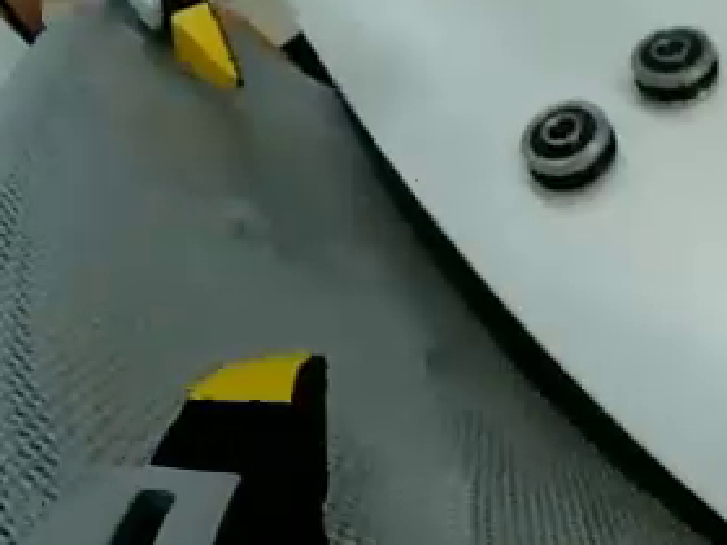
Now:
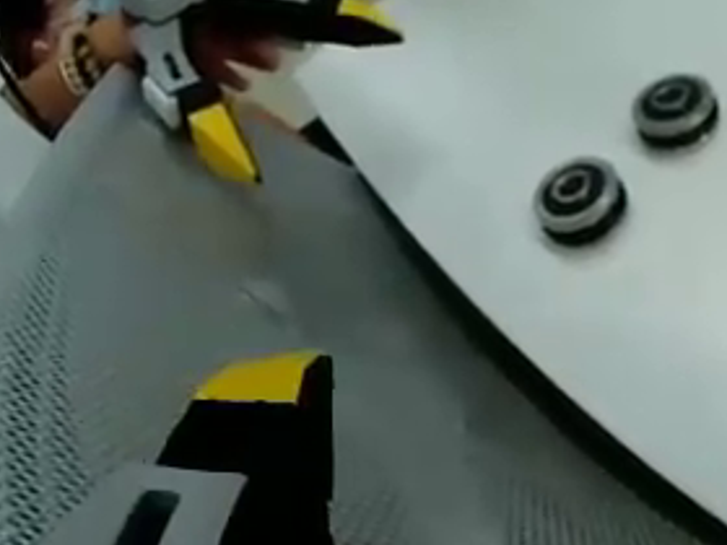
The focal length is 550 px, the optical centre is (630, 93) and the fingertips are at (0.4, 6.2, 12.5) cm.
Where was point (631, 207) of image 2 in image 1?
[621, 157]
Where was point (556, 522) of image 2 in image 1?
[512, 463]
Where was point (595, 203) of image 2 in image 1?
[585, 149]
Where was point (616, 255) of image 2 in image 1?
[603, 205]
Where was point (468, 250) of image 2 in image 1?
[448, 184]
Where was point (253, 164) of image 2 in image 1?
[235, 68]
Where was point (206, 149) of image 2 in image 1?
[187, 52]
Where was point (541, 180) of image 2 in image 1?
[531, 120]
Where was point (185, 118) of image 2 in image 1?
[168, 18]
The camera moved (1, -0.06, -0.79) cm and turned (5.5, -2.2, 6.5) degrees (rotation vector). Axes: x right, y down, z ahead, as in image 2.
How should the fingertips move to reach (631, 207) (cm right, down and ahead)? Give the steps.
Match in image 1: (621, 157)
Lens distortion: small
Corrected for the turn = (621, 157) rotated by (-5.5, 2.2, -6.5) degrees = (653, 211)
Disparity in x = 653 - 631 = 22 px
Pixels from centre = 653 - 630 = 23 px
Depth = (focal length * move right - pixels from centre * move ahead) / disparity = (550 * 1 - 23 * (-0.79)) / 22 = (550 - (-18.17)) / 22 = 568.17 / 22 = 25.8 cm
Right of the camera = (x - centre x) * depth / focal length = (631 - 630) * 25.8 / 550 = 0.0 cm
Down from the camera = (y - centre y) * depth / focal length = (207 - 93) * 25.8 / 550 = 5.3 cm
From the fingertips = (right, down, depth) - fingertips = (0.0, 5.3, 25.8) - (0.4, 6.2, 12.5) = (-0.4, -0.9, 13.3) cm
Between the fingers? no
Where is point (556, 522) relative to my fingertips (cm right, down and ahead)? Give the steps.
Match in image 1: (512, 463)
Lens distortion: too large to triangulate
Depth by eye ≈ 14.5 cm
Right of the camera ≈ -2.5 cm
Down from the camera ≈ 14.7 cm
From the fingertips = (right, down, depth) - fingertips = (-2.5, 14.7, 14.5) - (0.4, 6.2, 12.5) = (-2.9, 8.5, 2.0) cm
Between the fingers? no
